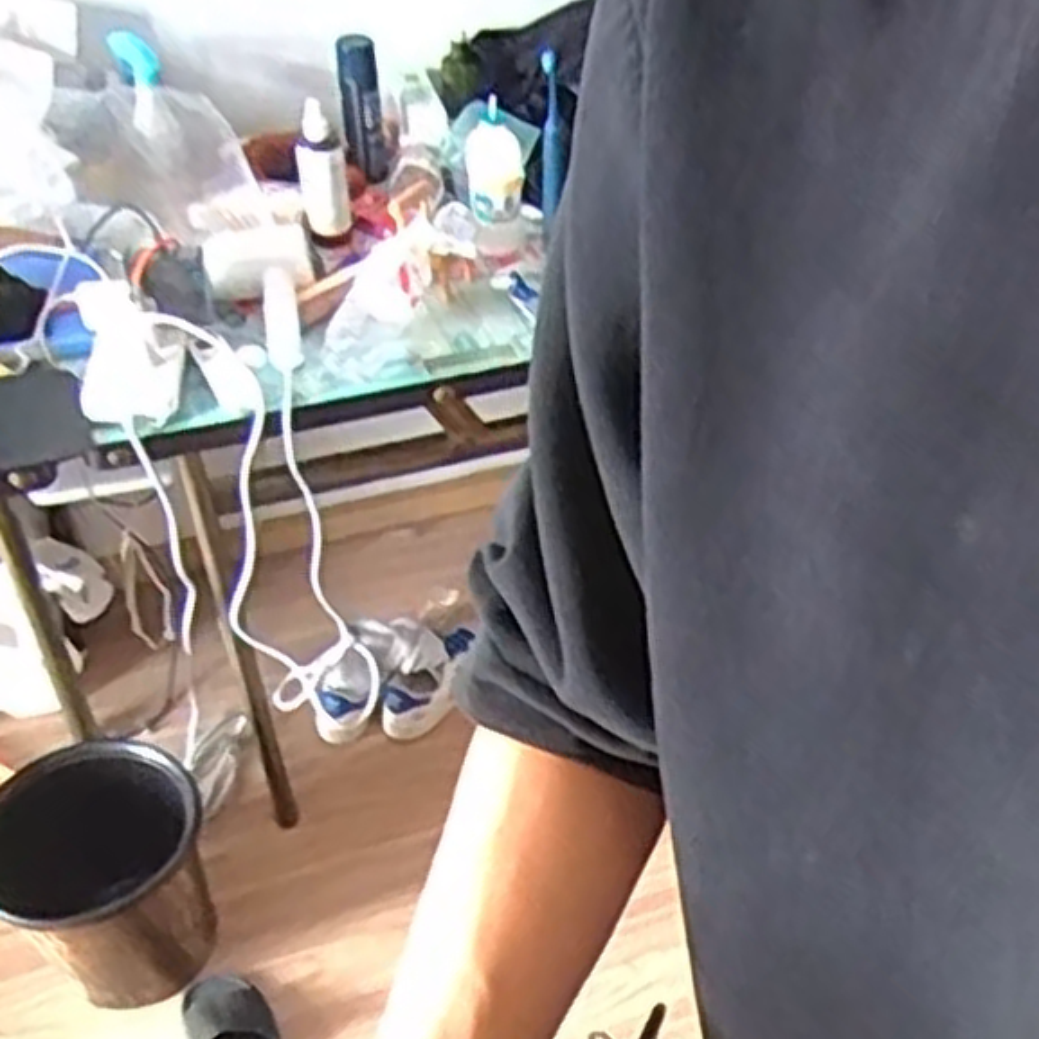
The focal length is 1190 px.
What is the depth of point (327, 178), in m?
1.45
